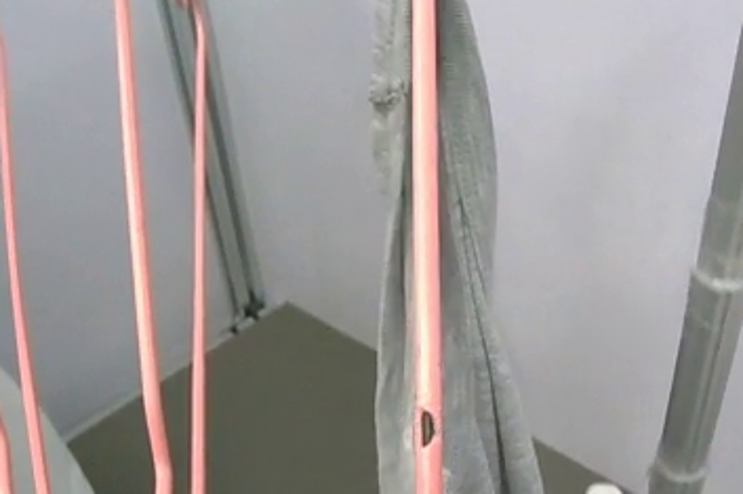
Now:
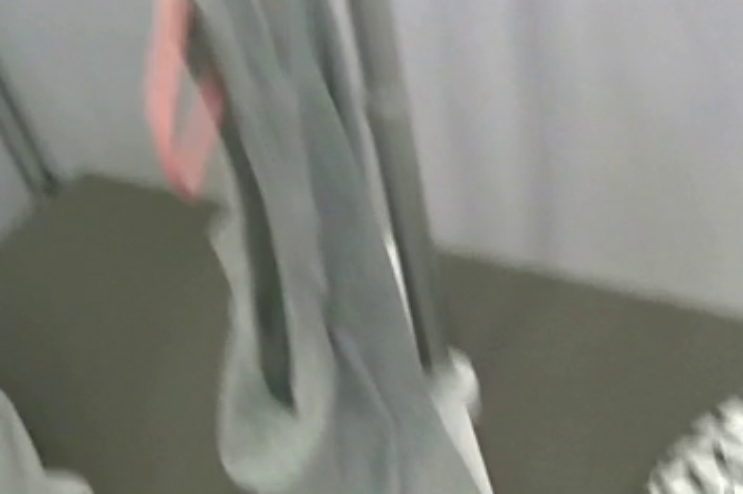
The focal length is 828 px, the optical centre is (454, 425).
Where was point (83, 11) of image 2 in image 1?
[335, 170]
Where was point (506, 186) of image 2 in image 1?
out of view
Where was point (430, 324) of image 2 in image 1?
out of view
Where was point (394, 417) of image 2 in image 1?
out of view
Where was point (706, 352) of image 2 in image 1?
out of view
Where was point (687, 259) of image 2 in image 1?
out of view
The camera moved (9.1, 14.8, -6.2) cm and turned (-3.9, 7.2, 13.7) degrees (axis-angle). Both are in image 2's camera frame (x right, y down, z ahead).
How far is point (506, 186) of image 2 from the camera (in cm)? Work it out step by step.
Same point in image 1: out of view, so can't triangulate
Estimated depth ≈ 68.8 cm
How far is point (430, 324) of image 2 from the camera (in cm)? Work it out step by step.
Same point in image 1: out of view, so can't triangulate
Estimated depth ≈ 56.5 cm
